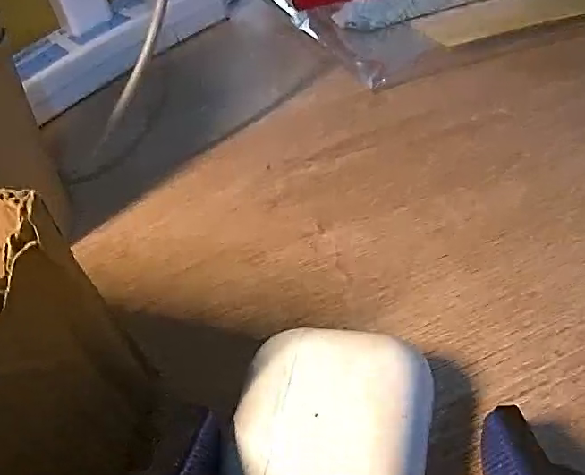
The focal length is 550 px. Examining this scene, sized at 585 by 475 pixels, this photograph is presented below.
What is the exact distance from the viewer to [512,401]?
12.5 centimetres

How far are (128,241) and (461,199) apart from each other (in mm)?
120

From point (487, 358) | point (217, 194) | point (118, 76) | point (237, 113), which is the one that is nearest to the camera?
point (487, 358)

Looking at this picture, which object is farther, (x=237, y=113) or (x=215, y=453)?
(x=237, y=113)

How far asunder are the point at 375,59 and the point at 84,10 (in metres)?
0.178

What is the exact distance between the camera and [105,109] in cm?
27.9

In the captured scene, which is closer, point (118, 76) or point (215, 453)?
point (215, 453)

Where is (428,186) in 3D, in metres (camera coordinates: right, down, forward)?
(0.046, -0.018, 0.183)

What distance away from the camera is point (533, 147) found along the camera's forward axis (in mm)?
184

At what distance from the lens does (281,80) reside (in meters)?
0.253

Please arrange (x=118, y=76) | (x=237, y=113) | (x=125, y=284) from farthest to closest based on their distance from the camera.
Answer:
1. (x=118, y=76)
2. (x=237, y=113)
3. (x=125, y=284)

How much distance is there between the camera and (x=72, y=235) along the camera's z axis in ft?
0.695

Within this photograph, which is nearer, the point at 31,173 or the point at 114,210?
the point at 31,173

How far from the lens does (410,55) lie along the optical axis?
24.2cm

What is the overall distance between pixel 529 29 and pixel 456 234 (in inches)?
5.64

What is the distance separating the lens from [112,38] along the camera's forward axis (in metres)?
0.290

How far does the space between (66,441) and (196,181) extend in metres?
0.128

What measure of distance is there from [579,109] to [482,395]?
0.131 metres

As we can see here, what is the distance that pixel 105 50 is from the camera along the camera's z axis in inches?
11.40

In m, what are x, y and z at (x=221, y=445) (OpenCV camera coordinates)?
(-0.017, 0.046, 0.117)

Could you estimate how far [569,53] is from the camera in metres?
0.223

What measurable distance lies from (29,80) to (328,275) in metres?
0.218

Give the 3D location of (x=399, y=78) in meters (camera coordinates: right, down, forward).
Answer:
(0.046, -0.070, 0.232)
